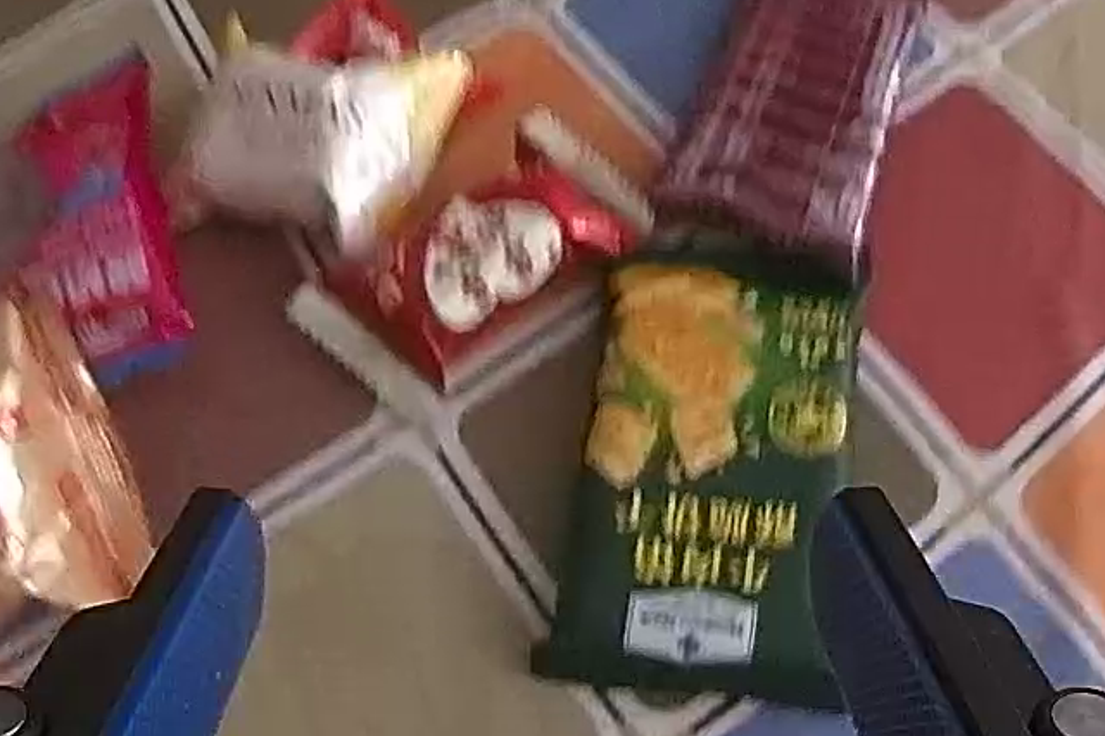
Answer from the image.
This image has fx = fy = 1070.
Scanning the photo from top to bottom, which of the pink packet located at 104,254 or the green cracker packet located at 717,427 would you reach first?
(A) the green cracker packet
(B) the pink packet
-> (B)
To line the pink packet located at 104,254 up horizontally with the green cracker packet located at 717,427 in the image, which way should it not slide, right or left?
(A) left
(B) right
-> (A)
If the photo is rotated 90 degrees clockwise, which ends up farther right: the green cracker packet located at 717,427 or the pink packet located at 104,254?
(A) the green cracker packet
(B) the pink packet
-> (B)
If this photo were flipped left-to-right, would the pink packet located at 104,254 appear to the left or right of the green cracker packet located at 717,427?
(A) right
(B) left
-> (A)
